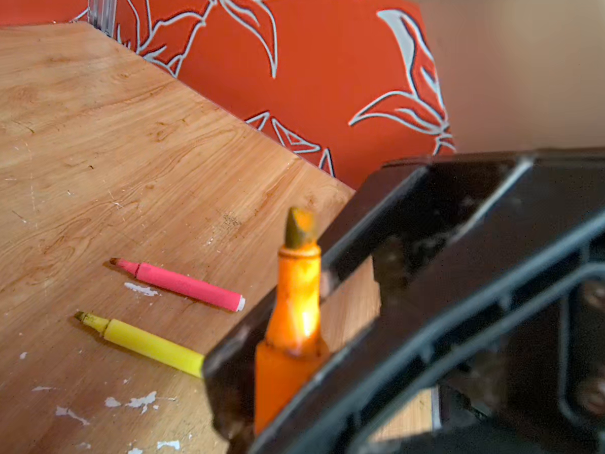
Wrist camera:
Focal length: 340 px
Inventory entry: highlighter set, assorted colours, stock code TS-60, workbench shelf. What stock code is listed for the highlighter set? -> TS-60
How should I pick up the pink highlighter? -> Hold it gently around the middle of its barrel and keep clear of the inky tip.
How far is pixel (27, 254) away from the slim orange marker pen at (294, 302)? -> 301 millimeters
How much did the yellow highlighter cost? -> The photo doesn't show its price, so I can't tell.
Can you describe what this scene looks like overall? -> A black gripper is at an orange highlighter above a worn, wood-patterned surface. A pink and a yellow highlighter lie on the surface, all with their tips exposed. Behind them is an orange-red wall panel with white leafy line drawings.
